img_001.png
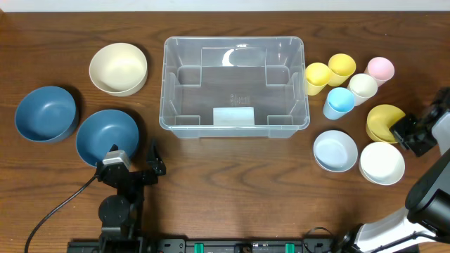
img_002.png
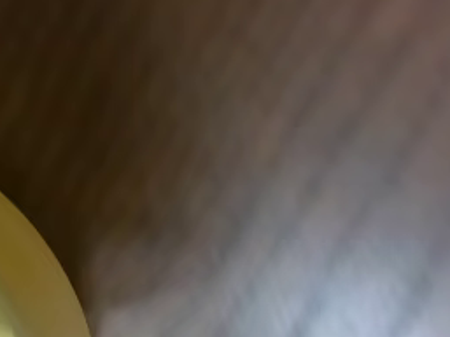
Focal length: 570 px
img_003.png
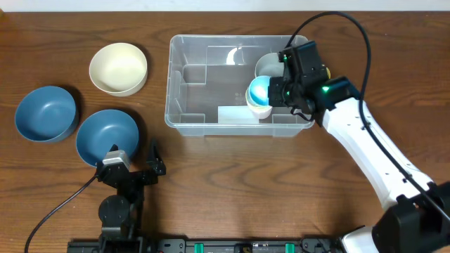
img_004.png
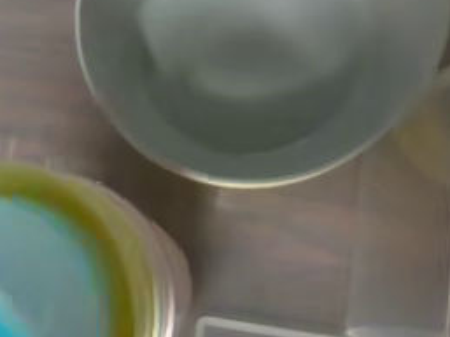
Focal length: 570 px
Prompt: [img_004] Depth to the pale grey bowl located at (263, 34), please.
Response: 24.6 centimeters

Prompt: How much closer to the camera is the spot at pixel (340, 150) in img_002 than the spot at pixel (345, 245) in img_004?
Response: 15.0 centimeters

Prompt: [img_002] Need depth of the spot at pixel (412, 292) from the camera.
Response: 11.6 centimeters

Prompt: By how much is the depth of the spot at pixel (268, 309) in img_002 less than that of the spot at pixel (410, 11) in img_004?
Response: 10.3 centimeters

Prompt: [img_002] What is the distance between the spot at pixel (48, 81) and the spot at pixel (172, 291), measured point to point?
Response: 4.6 centimeters

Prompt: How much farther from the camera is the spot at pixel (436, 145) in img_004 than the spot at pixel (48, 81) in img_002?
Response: 16.6 centimeters

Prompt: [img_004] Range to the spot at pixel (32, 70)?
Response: 26.7 centimeters

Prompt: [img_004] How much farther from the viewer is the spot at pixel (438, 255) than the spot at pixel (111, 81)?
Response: 4.9 centimeters

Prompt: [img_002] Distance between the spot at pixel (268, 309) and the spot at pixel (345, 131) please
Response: 3.6 centimeters

